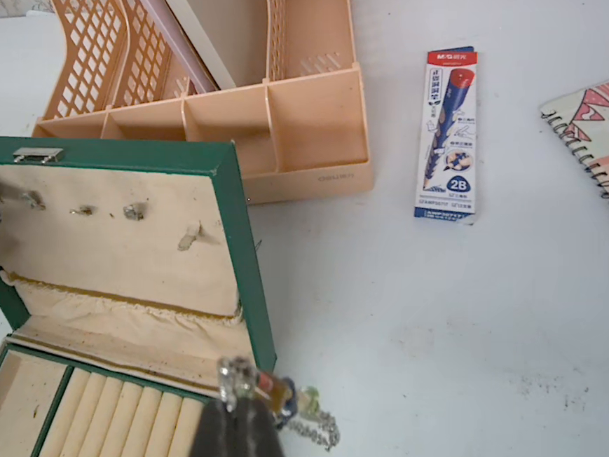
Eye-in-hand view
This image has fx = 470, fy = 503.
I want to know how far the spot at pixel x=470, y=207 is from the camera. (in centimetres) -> 42.4 cm.
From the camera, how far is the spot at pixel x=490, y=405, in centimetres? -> 37.1 cm.
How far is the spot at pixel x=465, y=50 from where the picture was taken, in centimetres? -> 50.7 cm.
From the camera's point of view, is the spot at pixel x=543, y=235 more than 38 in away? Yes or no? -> No.
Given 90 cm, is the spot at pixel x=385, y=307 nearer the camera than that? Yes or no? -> Yes.
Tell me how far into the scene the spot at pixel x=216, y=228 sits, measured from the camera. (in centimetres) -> 27.5 cm.
